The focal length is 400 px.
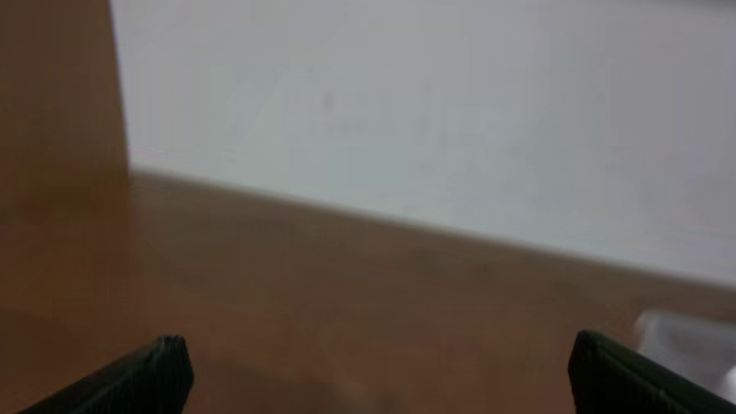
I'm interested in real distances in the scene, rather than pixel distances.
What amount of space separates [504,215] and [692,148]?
0.820 ft

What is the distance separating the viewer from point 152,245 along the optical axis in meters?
0.49

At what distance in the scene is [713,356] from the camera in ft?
1.02

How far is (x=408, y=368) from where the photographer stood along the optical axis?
356mm

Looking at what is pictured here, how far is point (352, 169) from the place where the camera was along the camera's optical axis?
0.62 meters

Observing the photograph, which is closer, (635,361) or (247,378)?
(635,361)

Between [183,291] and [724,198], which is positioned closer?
[183,291]

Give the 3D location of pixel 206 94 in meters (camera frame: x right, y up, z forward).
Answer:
(-0.252, 0.176, 0.628)

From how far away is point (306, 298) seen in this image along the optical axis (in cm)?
43.2

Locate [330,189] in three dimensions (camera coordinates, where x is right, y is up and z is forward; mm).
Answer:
(-60, 28, 645)

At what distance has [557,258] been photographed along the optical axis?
1.947ft

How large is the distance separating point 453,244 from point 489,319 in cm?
17.3

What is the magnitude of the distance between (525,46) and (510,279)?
0.30m

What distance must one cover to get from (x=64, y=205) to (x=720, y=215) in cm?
90.9

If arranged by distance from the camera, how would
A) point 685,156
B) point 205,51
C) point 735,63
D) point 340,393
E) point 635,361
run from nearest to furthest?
point 635,361 → point 340,393 → point 735,63 → point 685,156 → point 205,51

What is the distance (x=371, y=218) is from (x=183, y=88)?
0.36 metres

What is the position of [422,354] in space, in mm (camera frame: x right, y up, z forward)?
(52, -138, 375)

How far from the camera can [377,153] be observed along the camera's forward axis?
60.5 centimetres

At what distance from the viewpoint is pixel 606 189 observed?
1.818 feet

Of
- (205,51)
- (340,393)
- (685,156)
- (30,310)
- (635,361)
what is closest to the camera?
(635,361)

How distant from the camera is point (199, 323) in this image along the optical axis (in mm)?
379

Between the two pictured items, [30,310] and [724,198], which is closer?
[30,310]

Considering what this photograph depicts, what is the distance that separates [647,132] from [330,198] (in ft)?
1.49
